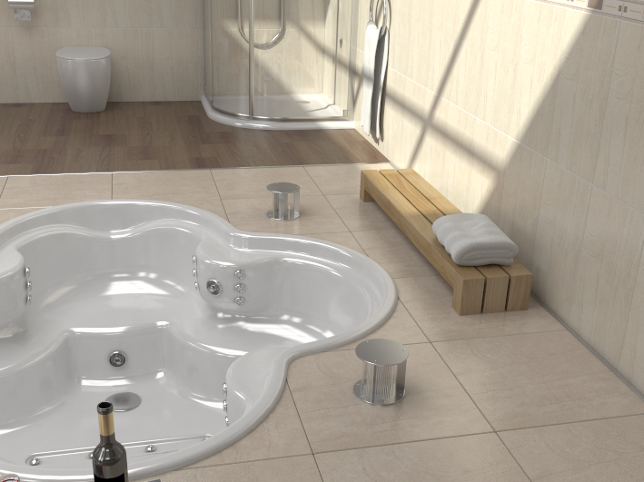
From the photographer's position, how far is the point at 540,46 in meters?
2.81

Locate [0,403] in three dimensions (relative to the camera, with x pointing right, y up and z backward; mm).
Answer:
(-1240, -628, -3112)

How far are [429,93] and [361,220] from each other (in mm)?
751

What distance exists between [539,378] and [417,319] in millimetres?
494

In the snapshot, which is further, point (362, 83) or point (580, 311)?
point (362, 83)

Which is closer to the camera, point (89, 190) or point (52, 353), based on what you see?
point (52, 353)

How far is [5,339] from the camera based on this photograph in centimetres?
325

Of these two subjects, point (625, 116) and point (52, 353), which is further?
point (52, 353)

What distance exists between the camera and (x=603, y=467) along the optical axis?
201cm

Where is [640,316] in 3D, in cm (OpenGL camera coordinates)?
(93, -22, -232)

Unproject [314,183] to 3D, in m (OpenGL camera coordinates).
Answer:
(-0.04, 0.29, -4.10)

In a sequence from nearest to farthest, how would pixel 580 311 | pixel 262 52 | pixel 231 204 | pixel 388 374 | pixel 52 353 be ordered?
1. pixel 388 374
2. pixel 580 311
3. pixel 52 353
4. pixel 231 204
5. pixel 262 52

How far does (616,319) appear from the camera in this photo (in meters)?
2.44

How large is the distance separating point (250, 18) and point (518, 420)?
3425 mm

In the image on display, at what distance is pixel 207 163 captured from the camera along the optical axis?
14.3 feet

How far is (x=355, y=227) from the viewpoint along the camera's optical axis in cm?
354

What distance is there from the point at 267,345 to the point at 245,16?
2410 millimetres

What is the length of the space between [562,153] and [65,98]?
13.0 ft

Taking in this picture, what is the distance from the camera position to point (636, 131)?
230 cm

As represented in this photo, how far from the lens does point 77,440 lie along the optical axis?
10.2 ft

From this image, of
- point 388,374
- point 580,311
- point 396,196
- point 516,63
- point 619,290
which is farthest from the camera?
point 396,196

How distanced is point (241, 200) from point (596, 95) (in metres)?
1.83

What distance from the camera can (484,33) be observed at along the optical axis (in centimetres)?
325
